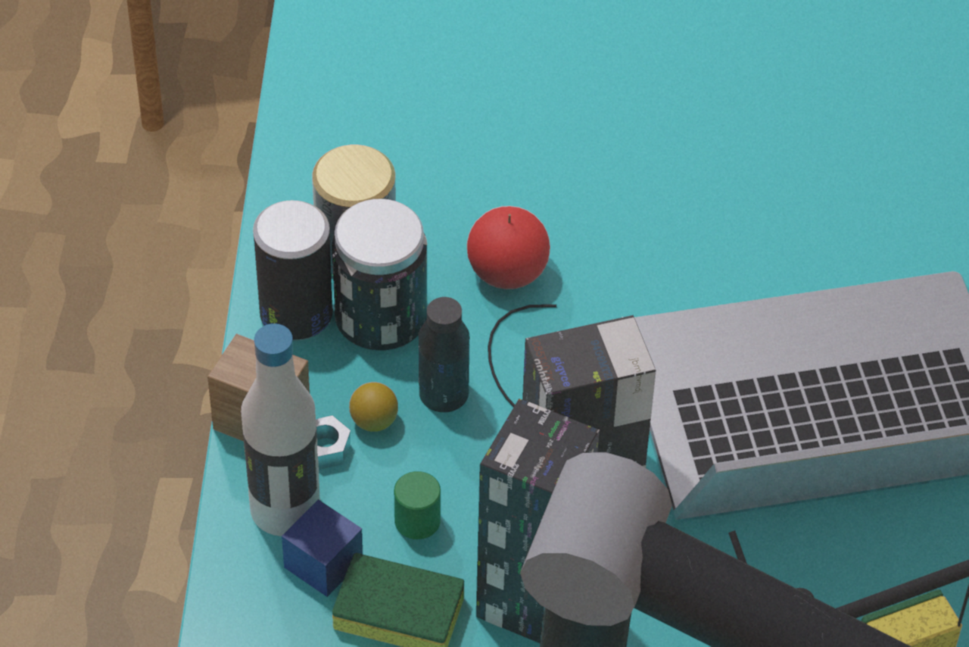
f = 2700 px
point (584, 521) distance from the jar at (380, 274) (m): 0.78
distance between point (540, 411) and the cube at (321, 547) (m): 0.24
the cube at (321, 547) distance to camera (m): 2.22
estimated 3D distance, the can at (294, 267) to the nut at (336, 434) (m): 0.15
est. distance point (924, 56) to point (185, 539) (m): 0.98
